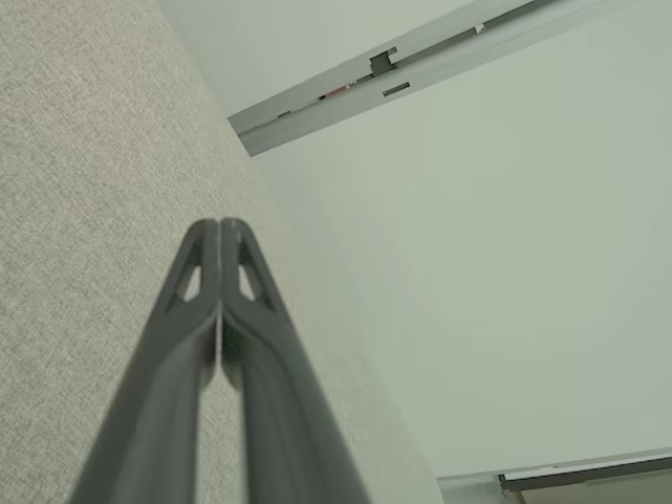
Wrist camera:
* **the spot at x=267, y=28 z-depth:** 64.2 cm
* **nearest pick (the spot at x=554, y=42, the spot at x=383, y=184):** The spot at x=554, y=42
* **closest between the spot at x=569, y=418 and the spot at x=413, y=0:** The spot at x=413, y=0
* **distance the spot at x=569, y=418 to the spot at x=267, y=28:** 98.4 cm
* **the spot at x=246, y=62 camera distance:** 66.9 cm
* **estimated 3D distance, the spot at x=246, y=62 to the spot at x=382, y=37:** 17.7 cm
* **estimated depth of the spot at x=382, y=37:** 66.4 cm
